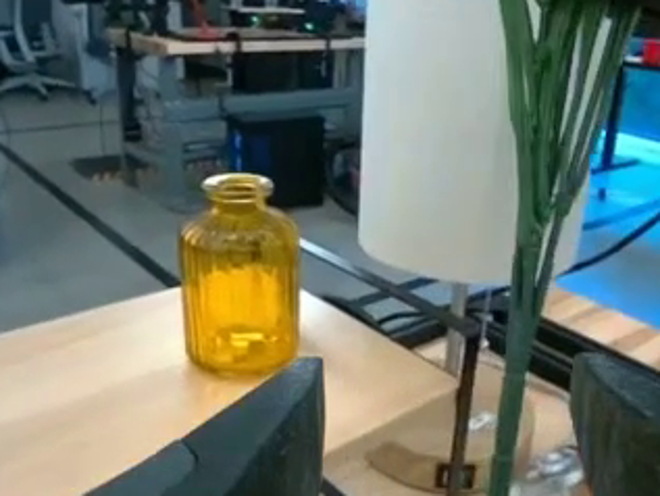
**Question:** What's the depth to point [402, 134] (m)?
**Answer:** around 0.41 m

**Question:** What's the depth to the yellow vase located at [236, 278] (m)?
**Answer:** around 0.34 m

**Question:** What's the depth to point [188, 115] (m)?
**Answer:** around 3.53 m

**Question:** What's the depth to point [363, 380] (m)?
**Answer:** around 0.35 m

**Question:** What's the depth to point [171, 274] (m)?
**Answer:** around 2.87 m

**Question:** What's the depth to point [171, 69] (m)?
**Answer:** around 3.51 m

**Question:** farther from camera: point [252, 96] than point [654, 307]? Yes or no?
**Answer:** yes

